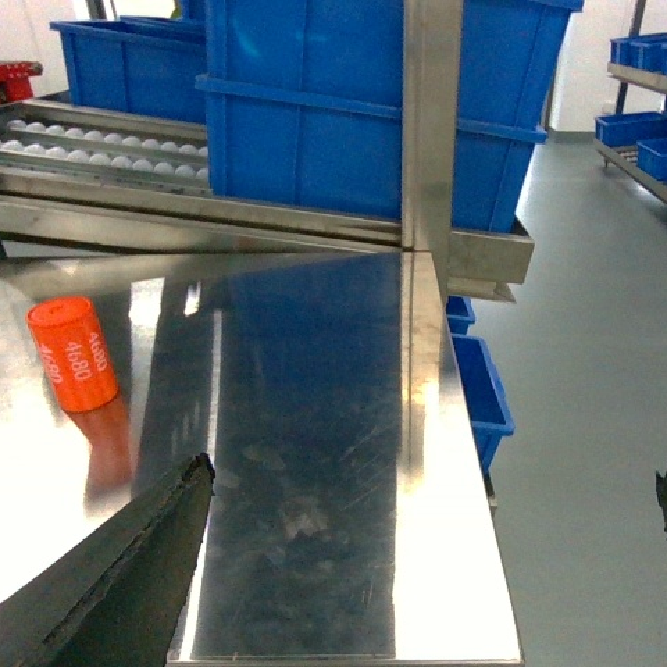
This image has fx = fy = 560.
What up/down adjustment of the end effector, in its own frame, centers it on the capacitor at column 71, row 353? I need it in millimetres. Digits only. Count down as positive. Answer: 148
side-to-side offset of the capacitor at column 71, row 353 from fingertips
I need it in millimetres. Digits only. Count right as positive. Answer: -250
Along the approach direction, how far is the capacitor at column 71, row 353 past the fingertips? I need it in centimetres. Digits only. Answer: 28.4
